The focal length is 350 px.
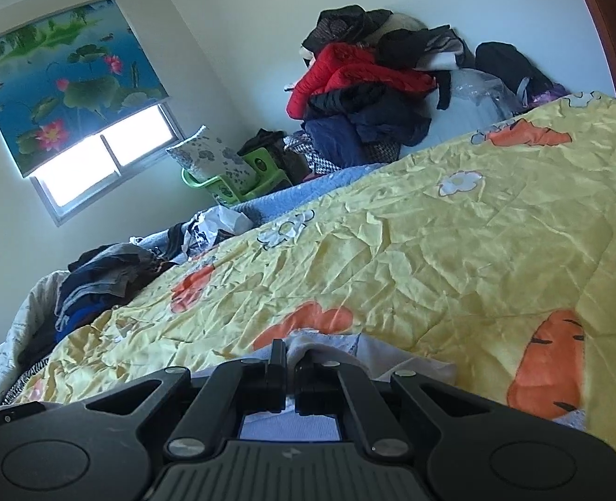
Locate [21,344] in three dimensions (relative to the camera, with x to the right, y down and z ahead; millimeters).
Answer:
(-882, 281, 769)

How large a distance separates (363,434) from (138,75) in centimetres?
271.3

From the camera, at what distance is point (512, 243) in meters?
0.255

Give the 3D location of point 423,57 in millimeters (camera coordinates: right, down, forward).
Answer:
(510, -842, 1288)

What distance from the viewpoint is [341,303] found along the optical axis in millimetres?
310

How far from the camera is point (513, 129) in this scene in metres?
0.453

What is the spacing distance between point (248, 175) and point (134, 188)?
0.767 meters

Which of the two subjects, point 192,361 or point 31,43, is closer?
point 192,361

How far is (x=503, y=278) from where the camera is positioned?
9.00 inches

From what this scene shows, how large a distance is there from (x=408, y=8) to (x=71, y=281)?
1.938 metres

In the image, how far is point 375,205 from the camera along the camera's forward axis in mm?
467

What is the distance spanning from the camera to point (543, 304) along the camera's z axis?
18.6 cm

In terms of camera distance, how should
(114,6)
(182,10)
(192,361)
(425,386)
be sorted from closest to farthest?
1. (425,386)
2. (192,361)
3. (114,6)
4. (182,10)

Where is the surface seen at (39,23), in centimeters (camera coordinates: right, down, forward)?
(-187.3, -167.1, 149.8)

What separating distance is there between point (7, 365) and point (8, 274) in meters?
1.113

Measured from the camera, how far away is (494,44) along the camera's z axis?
1.323 metres

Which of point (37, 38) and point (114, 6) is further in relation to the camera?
point (114, 6)

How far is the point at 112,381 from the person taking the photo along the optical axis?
381 mm

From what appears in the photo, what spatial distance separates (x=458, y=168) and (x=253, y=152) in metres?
1.981

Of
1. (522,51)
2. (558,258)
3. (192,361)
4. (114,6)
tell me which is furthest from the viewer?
(114,6)

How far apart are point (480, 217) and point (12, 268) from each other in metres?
2.196

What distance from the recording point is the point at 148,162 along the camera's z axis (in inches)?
83.86
